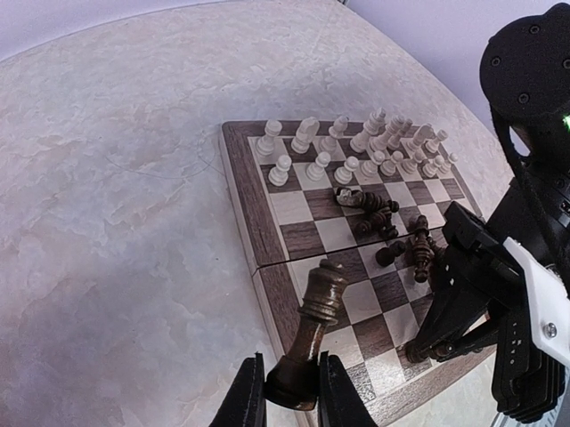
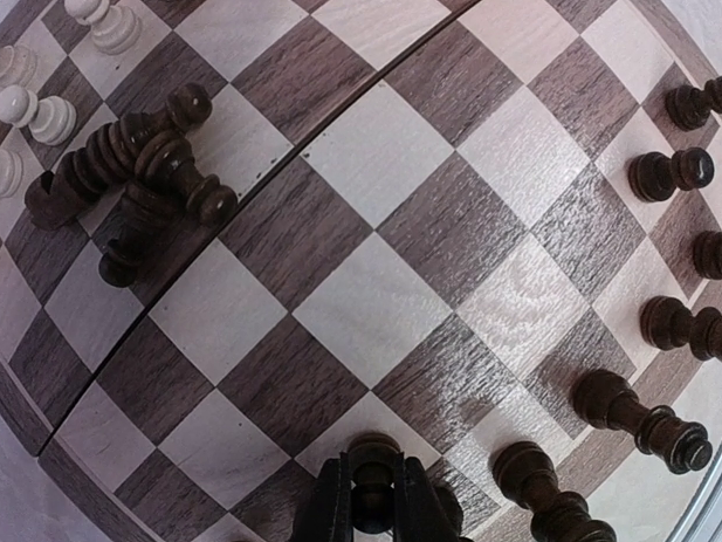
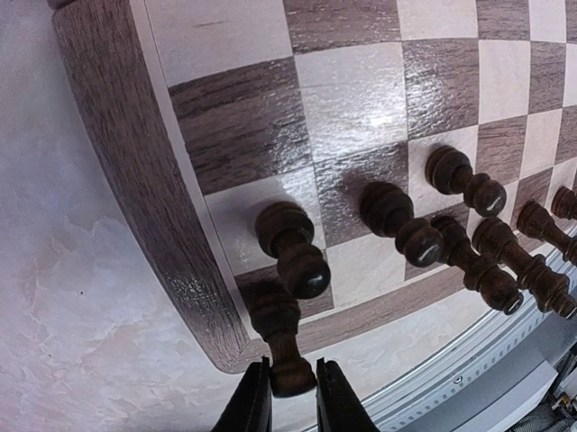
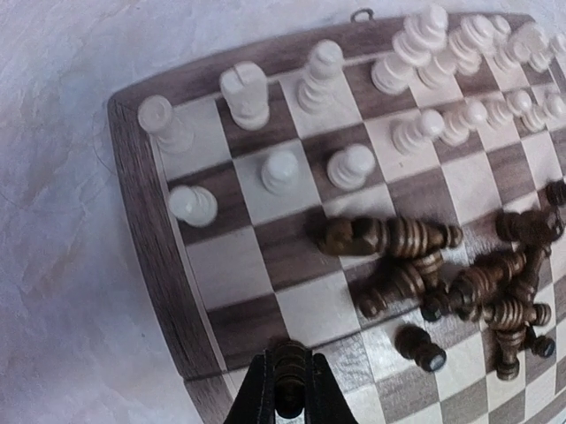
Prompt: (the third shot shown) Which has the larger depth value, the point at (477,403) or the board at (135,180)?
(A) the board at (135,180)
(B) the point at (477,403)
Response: B

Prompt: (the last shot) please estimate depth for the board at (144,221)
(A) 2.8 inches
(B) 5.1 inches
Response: B

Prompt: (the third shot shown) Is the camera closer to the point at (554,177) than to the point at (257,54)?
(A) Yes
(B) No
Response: B

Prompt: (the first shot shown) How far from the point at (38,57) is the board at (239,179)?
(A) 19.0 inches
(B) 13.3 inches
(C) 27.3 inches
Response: B

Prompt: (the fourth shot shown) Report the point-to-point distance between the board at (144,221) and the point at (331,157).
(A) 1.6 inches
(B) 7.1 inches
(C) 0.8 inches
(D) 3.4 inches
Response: D

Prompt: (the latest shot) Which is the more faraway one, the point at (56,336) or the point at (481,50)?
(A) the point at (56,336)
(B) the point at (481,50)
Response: A

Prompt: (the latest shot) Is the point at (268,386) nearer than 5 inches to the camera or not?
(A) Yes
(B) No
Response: A

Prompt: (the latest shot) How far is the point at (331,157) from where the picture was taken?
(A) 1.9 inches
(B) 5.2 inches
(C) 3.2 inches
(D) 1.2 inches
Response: B

